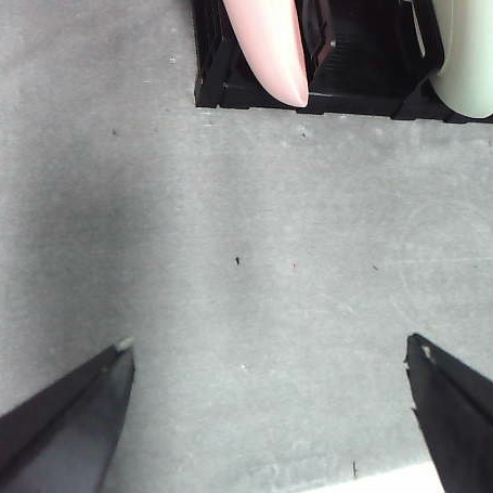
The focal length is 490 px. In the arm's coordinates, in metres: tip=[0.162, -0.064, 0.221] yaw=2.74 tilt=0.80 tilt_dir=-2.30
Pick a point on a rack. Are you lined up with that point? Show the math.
Rack: at (361, 61)
Spot straight below the gripper: (168, 403)
Gap right in the picture: about 0.139 m
Gap up in the picture: about 0.276 m
Picture right, in the arm's axes = (cos(yaw), sin(yaw)) = (cos(2.74), sin(2.74)) = (-0.920, 0.391)
Picture up, in the arm's axes = (-sin(yaw), cos(yaw)) = (-0.391, -0.920)
Move = gap right * picture right + gap up * picture up = 0.139 * (-0.920, 0.391) + 0.276 * (-0.391, -0.920) = (-0.236, -0.200) m
Target = tip + move = (0.162, -0.064) + (-0.236, -0.200) = (-0.074, -0.264) m
Length of the move = sqrt((-0.236)^2 + (-0.200)^2) = 0.309 m
Lined up (within 0.02 m)? 0.309 >= 0.02, so no
